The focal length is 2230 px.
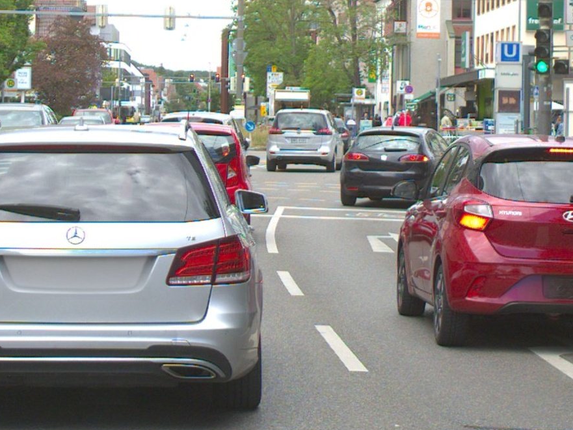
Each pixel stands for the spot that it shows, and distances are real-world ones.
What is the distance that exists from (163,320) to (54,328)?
51cm

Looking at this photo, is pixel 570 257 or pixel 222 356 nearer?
pixel 222 356

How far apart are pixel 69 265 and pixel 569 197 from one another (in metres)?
5.43

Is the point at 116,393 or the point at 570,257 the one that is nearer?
the point at 116,393

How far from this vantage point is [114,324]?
1024cm

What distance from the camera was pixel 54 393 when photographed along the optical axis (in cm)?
1034

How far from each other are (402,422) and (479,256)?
339 cm

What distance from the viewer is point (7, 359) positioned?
10109mm

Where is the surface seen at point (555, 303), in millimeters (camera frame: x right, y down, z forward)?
(1750, 570, 14644)

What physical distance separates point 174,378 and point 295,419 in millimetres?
1407

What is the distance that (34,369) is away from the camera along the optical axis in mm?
10225

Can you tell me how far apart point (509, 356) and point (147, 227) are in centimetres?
533

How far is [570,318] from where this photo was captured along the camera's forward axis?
14.7m

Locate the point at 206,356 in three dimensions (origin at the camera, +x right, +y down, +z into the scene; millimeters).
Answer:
(-366, 641, 10183)

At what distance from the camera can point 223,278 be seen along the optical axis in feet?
34.5

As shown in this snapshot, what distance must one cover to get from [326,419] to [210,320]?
4.65ft

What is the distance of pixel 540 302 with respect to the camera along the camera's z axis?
48.1 ft

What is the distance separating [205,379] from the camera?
10216mm

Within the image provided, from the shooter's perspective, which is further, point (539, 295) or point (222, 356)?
point (539, 295)

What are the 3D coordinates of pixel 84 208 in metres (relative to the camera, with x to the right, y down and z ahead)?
(-0.93, -0.03, 10.25)

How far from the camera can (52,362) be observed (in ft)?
33.3
